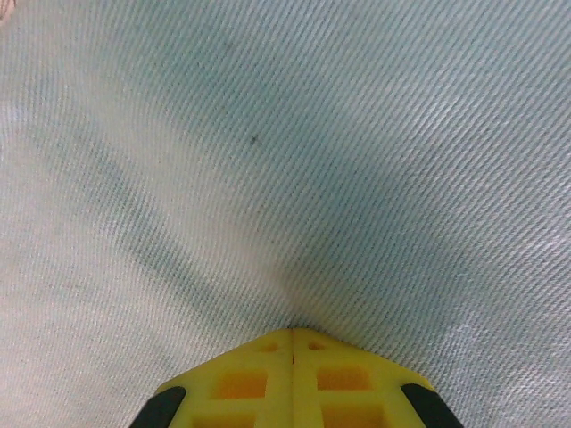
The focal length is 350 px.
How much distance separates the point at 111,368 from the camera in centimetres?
11.6

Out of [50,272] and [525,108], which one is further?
[50,272]

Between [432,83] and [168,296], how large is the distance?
88 mm

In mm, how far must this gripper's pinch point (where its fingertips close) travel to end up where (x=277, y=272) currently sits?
21

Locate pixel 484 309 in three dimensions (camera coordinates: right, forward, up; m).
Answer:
(0.047, 0.083, -0.023)

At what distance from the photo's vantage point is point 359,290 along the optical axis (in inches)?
3.46

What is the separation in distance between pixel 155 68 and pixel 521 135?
3.25 inches

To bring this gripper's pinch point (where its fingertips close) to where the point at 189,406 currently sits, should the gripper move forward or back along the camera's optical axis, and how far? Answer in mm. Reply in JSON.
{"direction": "back", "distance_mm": 35}

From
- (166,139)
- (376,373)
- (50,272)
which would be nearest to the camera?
(376,373)

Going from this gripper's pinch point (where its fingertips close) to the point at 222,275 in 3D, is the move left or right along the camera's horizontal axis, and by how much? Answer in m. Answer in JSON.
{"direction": "left", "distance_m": 0.019}

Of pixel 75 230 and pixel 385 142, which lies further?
pixel 75 230

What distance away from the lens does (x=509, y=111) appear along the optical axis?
0.069 metres

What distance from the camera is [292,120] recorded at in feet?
0.260

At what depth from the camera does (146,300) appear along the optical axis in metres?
0.104

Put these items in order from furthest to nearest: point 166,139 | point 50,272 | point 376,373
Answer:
point 50,272, point 166,139, point 376,373

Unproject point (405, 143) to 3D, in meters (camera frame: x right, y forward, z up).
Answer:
(0.026, 0.076, 0.015)

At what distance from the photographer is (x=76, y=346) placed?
117 mm

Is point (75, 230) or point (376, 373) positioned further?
point (75, 230)

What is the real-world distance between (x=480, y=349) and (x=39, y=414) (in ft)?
0.514

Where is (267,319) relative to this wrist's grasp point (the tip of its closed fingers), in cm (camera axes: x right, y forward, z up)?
(-0.7, 0.4, 0.6)

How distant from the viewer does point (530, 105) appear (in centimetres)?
6.8

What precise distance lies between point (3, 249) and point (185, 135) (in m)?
0.077

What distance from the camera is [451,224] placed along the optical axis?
0.258 ft

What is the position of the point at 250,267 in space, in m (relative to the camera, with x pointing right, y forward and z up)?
(-0.010, 0.093, -0.014)

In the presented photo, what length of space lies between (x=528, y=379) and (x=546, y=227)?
40mm

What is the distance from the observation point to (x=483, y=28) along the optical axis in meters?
0.066
